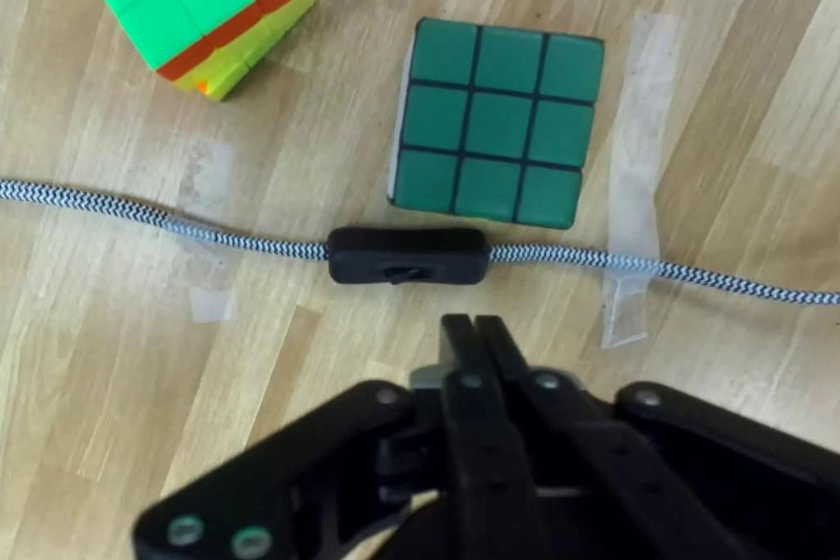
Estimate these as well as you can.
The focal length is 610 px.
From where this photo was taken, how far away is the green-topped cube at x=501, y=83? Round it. Approximately 17 cm.
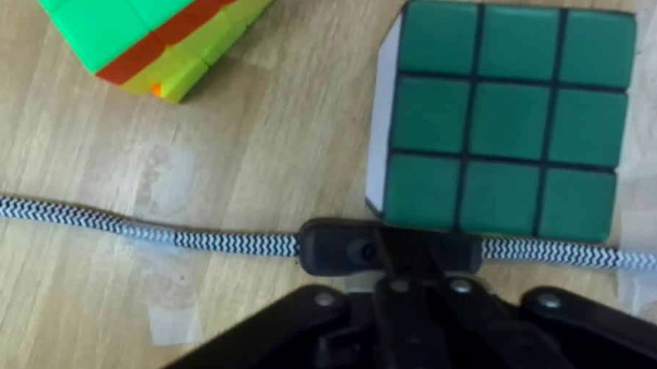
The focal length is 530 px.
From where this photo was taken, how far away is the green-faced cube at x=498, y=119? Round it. Approximately 13 cm.
